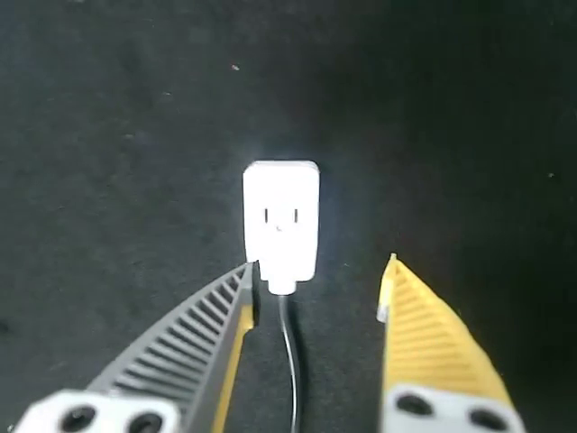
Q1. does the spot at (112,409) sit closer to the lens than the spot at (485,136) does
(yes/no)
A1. Yes

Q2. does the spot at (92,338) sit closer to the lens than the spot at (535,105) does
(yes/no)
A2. No

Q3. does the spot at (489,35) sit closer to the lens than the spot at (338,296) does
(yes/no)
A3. Yes

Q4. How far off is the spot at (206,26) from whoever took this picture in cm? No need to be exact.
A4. Approximately 17 cm

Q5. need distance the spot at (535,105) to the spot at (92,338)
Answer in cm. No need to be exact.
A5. Approximately 23 cm

